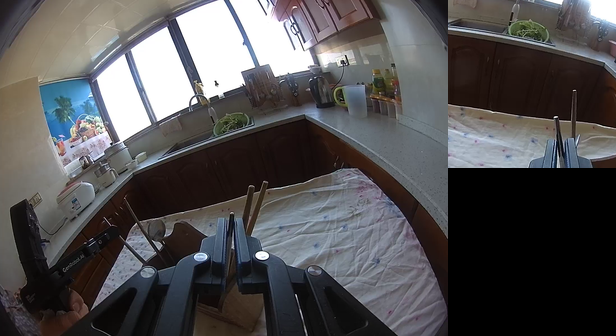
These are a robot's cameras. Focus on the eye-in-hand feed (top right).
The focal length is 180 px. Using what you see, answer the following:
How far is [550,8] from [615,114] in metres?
1.07

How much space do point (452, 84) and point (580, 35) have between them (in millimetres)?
1080

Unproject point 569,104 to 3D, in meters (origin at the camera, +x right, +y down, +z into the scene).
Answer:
(0.270, 0.148, 1.265)

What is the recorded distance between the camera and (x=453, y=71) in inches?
44.36

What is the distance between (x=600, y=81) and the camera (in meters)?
1.15

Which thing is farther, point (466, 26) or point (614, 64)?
point (466, 26)

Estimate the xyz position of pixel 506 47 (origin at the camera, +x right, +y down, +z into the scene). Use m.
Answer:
(-0.161, -0.225, 1.078)

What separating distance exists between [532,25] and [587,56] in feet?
1.62

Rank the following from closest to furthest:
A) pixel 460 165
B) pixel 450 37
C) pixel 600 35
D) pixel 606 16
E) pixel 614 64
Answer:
1. pixel 460 165
2. pixel 450 37
3. pixel 614 64
4. pixel 600 35
5. pixel 606 16

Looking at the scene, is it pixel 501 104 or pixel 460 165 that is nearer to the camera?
pixel 460 165

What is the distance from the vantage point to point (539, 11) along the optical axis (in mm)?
1492

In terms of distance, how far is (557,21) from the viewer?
1394 mm

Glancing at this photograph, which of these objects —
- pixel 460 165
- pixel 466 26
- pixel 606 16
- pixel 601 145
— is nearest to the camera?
pixel 460 165

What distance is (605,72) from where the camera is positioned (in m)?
1.10

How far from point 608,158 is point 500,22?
4.992 feet

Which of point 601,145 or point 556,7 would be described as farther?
point 556,7

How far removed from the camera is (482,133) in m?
0.38

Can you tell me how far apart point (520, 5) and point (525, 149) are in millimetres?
1370

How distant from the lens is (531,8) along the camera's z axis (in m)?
1.48

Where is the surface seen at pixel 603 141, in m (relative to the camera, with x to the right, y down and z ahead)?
(0.186, 0.152, 0.430)

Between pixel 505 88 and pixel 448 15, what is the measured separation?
0.95 metres

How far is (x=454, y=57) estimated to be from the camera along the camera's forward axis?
1086 mm

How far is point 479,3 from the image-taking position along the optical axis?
1.44 meters
